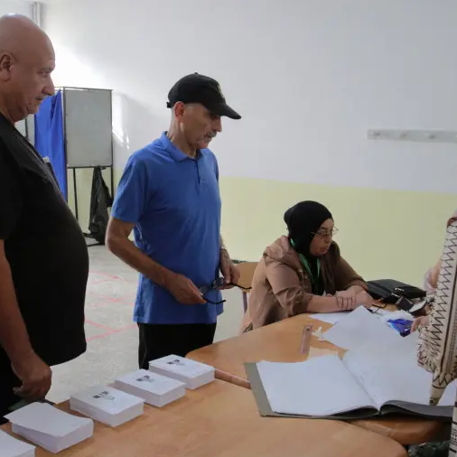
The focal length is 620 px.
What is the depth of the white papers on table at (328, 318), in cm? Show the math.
Endpoints: (310, 316), (346, 315)
True size ~ 13.0 cm
Size in pixels = sqrt((346 - 310)**2 + (316 - 315)**2) = 36 px
Depth = focal length * true size / size in pixels = 620 * 13.0 / 36 = 223.9 cm
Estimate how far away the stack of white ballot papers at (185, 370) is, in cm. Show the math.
Endpoints: (149, 361), (211, 381)
True size ~ 16.4 cm
Size in pixels = sqrt((211 - 149)**2 + (381 - 361)**2) = 65 px
Depth = focal length * true size / size in pixels = 620 * 16.4 / 65 = 156.4 cm
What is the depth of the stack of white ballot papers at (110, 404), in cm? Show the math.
Endpoints: (74, 393), (137, 417)
True size ~ 14.4 cm
Size in pixels = sqrt((137 - 74)**2 + (417 - 393)**2) = 67 px
Depth = focal length * true size / size in pixels = 620 * 14.4 / 67 = 133.3 cm
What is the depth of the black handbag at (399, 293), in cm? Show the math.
Endpoints: (366, 282), (423, 301)
True size ~ 24.7 cm
Size in pixels = sqrt((423 - 366)**2 + (301 - 282)**2) = 60 px
Depth = focal length * true size / size in pixels = 620 * 24.7 / 60 = 255.2 cm
